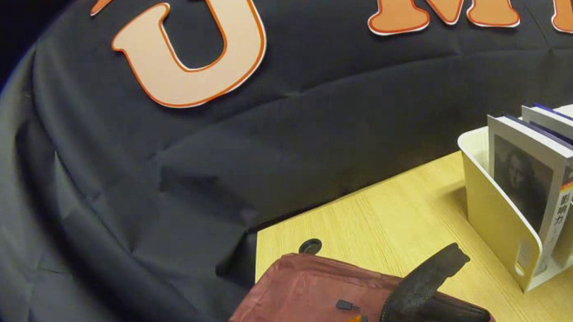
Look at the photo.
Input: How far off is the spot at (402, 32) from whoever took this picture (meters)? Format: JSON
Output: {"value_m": 0.407}
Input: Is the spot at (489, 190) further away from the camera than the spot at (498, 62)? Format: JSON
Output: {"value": false}
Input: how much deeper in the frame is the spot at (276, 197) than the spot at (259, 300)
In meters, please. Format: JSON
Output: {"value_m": 0.290}
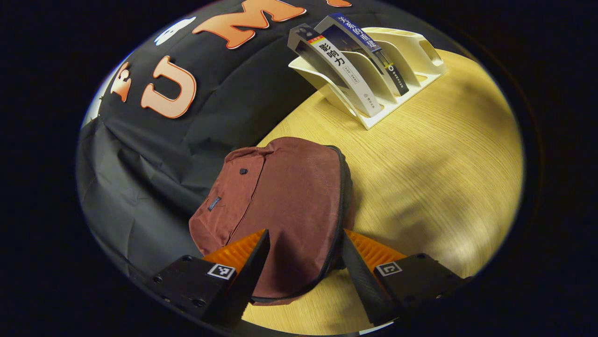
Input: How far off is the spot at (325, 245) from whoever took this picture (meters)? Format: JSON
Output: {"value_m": 0.122}
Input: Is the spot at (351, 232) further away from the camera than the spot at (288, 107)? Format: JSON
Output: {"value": false}
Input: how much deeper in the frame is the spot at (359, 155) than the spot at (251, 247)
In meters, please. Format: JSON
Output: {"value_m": 0.147}
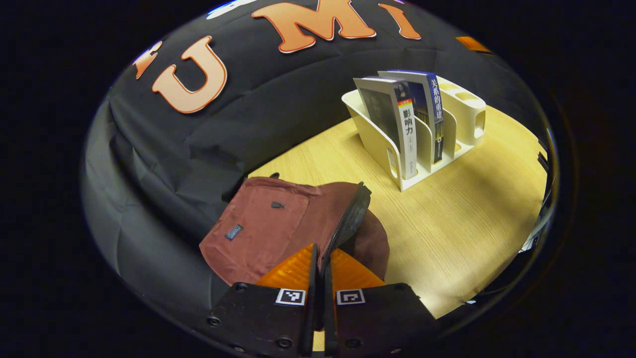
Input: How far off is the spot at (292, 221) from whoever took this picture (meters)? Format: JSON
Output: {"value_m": 0.293}
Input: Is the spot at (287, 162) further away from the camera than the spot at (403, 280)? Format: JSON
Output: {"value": true}
